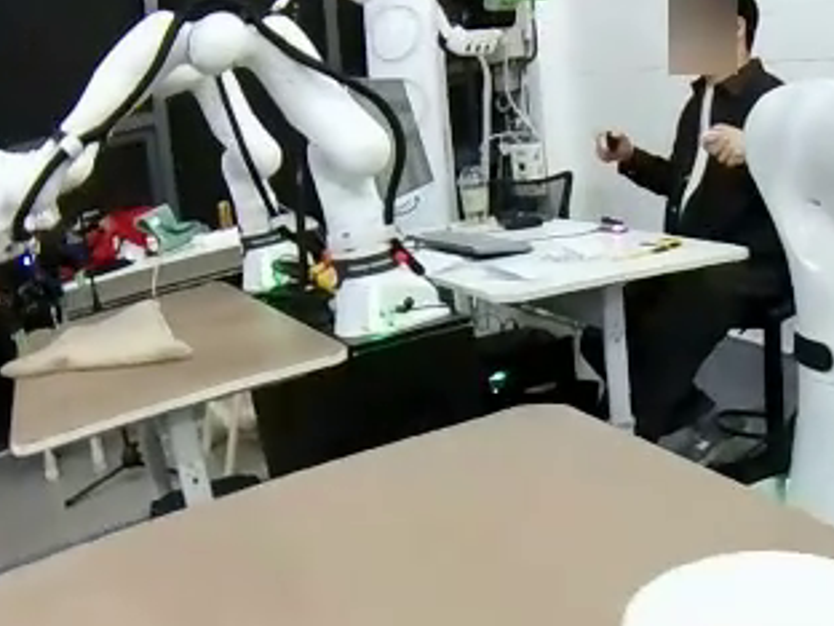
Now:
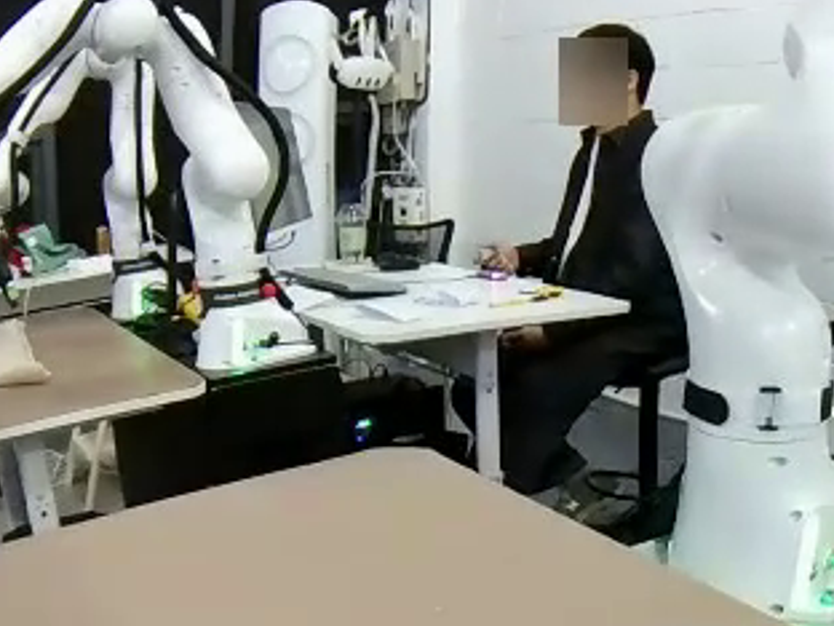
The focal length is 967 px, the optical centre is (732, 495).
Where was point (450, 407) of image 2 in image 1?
[580, 357]
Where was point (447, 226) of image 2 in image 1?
[566, 178]
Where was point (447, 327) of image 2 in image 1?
[573, 283]
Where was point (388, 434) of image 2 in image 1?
[522, 386]
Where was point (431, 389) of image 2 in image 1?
[561, 340]
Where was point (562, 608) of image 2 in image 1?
[688, 540]
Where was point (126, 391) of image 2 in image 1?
[268, 362]
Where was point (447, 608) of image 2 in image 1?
[589, 544]
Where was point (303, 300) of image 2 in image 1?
[433, 265]
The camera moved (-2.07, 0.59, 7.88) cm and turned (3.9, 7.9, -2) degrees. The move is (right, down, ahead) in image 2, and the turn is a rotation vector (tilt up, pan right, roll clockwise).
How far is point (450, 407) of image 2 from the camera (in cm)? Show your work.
Same point in image 1: (580, 357)
Lens distortion: too large to triangulate
Depth by eye ≈ 262.1 cm
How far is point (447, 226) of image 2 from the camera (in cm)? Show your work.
Same point in image 1: (566, 178)
Lens distortion: too large to triangulate
Depth by eye ≈ 433.1 cm
